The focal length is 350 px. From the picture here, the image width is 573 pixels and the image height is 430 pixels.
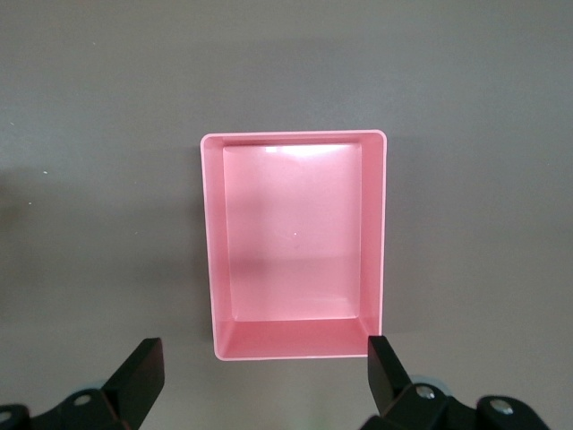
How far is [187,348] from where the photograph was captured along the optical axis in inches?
23.76

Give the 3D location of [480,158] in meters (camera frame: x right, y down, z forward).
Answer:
(0.305, -0.093, 0.547)

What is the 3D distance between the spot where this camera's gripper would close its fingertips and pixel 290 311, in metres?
0.441

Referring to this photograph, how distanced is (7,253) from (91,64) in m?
0.342

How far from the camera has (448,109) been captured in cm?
53.3

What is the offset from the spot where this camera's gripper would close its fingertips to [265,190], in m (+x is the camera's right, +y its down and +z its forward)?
(-0.026, -0.101, 0.392)

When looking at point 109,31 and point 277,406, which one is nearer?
point 109,31

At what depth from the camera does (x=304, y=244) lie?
571 millimetres

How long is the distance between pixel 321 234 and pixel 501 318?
350mm

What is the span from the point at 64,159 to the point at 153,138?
147mm

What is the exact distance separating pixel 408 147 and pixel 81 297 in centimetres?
59.7

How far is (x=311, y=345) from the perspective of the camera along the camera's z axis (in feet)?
1.721

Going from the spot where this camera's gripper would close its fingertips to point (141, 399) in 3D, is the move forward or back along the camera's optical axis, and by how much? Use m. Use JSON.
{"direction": "back", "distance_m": 0.037}

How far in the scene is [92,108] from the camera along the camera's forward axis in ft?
1.744

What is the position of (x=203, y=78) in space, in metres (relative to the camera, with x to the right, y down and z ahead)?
(-0.129, -0.210, 0.524)

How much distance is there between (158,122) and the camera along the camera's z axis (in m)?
0.536

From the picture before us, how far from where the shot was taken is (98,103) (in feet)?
1.740

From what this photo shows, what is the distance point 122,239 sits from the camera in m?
0.569

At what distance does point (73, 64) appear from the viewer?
0.520 meters

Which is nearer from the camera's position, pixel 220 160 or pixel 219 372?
pixel 220 160

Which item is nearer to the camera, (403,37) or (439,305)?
(403,37)

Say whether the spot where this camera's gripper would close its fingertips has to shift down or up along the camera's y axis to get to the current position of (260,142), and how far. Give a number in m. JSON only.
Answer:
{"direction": "up", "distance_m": 0.172}

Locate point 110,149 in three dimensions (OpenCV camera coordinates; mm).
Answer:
(-280, -106, 543)

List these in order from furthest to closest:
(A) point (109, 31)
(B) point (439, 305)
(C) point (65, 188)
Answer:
1. (B) point (439, 305)
2. (C) point (65, 188)
3. (A) point (109, 31)

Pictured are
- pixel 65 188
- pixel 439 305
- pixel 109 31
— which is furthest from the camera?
pixel 439 305

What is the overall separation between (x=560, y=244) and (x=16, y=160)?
2.939 feet

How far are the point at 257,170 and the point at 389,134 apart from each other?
21.5 centimetres
